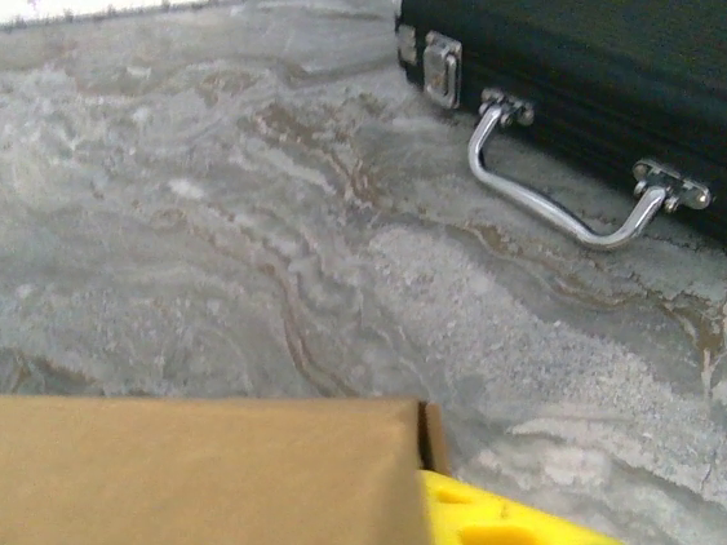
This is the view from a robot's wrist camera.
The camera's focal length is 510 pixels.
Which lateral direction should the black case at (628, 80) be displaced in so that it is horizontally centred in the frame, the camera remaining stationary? Left
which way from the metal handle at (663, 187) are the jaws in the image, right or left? Left
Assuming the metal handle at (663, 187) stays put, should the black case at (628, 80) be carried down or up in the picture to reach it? Down
